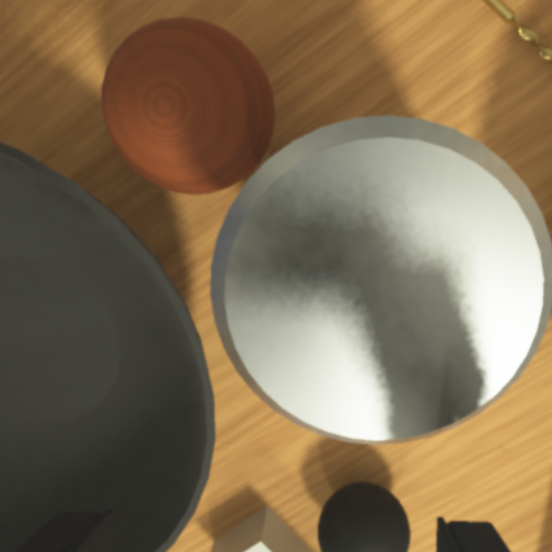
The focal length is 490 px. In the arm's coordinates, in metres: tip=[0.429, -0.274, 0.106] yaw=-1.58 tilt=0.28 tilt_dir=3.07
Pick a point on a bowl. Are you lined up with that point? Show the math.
Bowl: at (44, 365)
Going straight down, the gripper lands at: (308, 332)
Offset right in the picture ≈ -0.121 m
Offset up in the picture ≈ -0.018 m
Picture right, in the arm's axes = (cos(yaw), sin(yaw)) = (cos(-1.58), sin(-1.58)) = (-0.009, -1.000)
Picture up, in the arm's axes = (-sin(yaw), cos(yaw)) = (1.000, -0.009)
Move = offset right · picture right + offset up · picture up = -0.121 · (-0.009, -1.000) + (-0.018) · (1.000, -0.009) = (-0.017, 0.121) m
Target = tip + move = (0.429, -0.274) + (-0.017, 0.121) = (0.412, -0.153) m
Distance to move = √((-0.017)² + 0.121²) = 0.122 m
Lined up (within 0.02 m)? 0.122 ≥ 0.02, so no
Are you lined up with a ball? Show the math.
Ball: at (363, 533)
Going straight down, the gripper lands at: (308, 332)
Offset right in the picture ≈ 0.027 m
Offset up in the picture ≈ -0.075 m
Picture right, in the arm's axes = (cos(yaw), sin(yaw)) = (cos(-1.58), sin(-1.58)) = (-0.009, -1.000)
Picture up, in the arm's axes = (-sin(yaw), cos(yaw)) = (1.000, -0.009)
Move = offset right · picture right + offset up · picture up = 0.027 · (-0.009, -1.000) + (-0.075) · (1.000, -0.009) = (-0.075, -0.026) m
Target = tip + move = (0.429, -0.274) + (-0.075, -0.026) = (0.354, -0.300) m
Distance to move = √((-0.075)² + (-0.026)²) = 0.079 m
Lined up (within 0.02 m)? 0.079 ≥ 0.02, so no
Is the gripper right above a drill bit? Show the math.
Drill bit: at (510, 18)
Going straight down, the gripper lands at: (308, 332)
Offset right in the picture ≈ 0.073 m
Offset up in the picture ≈ 0.129 m
Picture right, in the arm's axes = (cos(yaw), sin(yaw)) = (cos(-1.58), sin(-1.58)) = (-0.009, -1.000)
Picture up, in the arm's axes = (-sin(yaw), cos(yaw)) = (1.000, -0.009)
Move = offset right · picture right + offset up · picture up = 0.073 · (-0.009, -1.000) + 0.129 · (1.000, -0.009) = (0.128, -0.074) m
Target = tip + move = (0.429, -0.274) + (0.128, -0.074) = (0.557, -0.348) m
Distance to move = √(0.128² + (-0.074)²) = 0.148 m
Lined up (within 0.02 m)? 0.148 ≥ 0.02, so no
